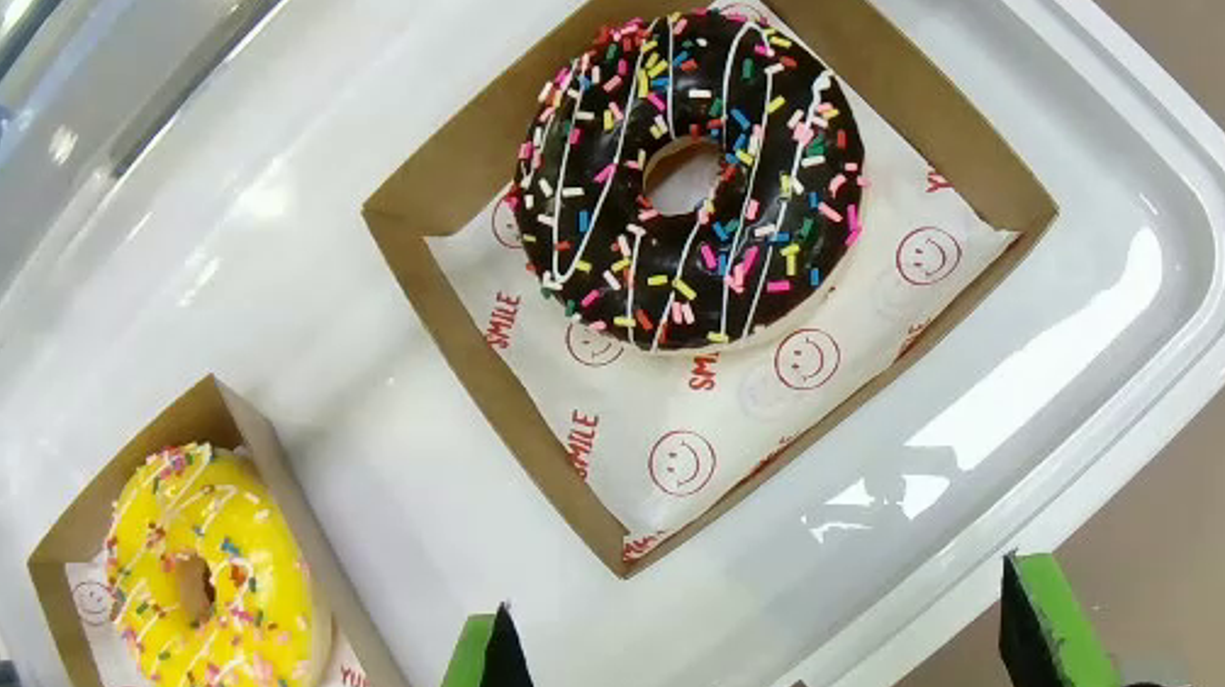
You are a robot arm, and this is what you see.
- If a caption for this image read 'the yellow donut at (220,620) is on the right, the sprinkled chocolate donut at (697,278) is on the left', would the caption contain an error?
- Yes.
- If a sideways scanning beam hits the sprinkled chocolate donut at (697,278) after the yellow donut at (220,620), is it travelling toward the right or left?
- Right.
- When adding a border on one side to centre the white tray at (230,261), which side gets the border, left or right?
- Left.
